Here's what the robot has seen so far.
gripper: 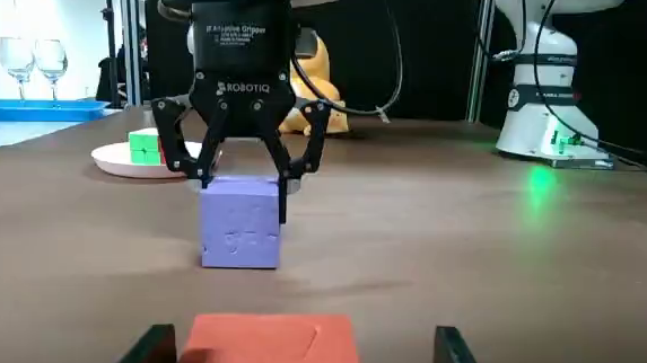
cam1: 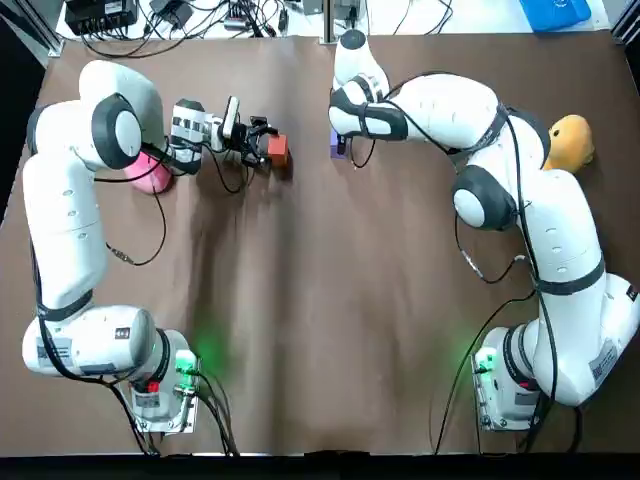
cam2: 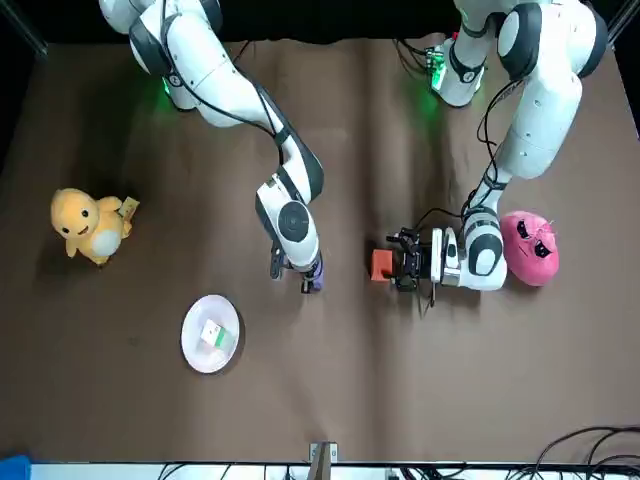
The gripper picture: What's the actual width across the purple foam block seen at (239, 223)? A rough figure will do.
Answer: approximately 62 millimetres
